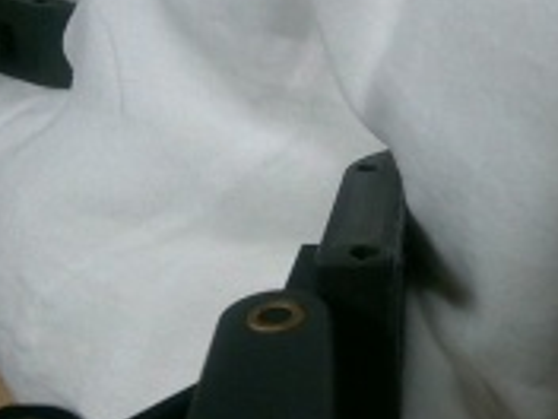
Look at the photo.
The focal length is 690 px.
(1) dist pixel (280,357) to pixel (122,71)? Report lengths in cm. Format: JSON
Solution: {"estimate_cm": 8.6}
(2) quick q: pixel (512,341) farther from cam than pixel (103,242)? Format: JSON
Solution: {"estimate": false}
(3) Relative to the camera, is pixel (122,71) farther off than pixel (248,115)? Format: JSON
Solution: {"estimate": true}
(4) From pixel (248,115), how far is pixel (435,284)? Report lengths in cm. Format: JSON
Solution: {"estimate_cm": 4.3}
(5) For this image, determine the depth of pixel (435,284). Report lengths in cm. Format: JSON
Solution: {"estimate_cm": 8.4}
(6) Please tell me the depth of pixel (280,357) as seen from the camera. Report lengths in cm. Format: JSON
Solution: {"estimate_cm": 6.4}
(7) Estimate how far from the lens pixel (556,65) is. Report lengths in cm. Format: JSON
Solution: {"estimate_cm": 6.5}
